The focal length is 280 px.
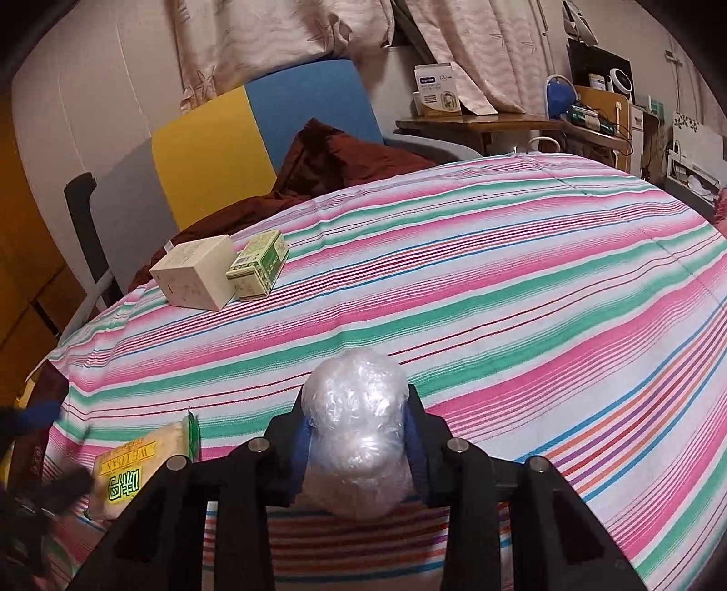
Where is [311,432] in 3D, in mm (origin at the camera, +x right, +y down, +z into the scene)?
(-16, 42, 94)

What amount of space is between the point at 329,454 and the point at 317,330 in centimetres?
10.0

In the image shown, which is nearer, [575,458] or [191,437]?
[575,458]

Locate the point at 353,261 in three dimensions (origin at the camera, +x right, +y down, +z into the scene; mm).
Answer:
(-3, -46, 228)

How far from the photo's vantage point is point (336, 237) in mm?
268

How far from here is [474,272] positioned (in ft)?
0.589

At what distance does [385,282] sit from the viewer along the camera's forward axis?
0.195 meters

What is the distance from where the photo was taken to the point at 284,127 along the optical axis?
2.307ft

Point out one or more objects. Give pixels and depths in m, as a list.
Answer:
- cluttered wooden side table [491,123]: 0.619 m
- cream box [196,273]: 0.203 m
- dark red blanket [327,155]: 0.628 m
- green box [259,266]: 0.213 m
- striped cloth [500,282]: 0.167 m

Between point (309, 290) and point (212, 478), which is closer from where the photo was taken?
point (212, 478)

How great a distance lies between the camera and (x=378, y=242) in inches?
9.42

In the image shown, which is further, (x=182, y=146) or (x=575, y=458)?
(x=182, y=146)

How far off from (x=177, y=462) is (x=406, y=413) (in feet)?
0.262

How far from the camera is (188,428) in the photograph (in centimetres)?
12.5

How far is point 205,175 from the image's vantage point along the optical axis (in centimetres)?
71.2

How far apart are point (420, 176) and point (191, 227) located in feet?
2.488

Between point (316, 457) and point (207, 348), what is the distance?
0.148 metres

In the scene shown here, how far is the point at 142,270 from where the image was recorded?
28.22 inches
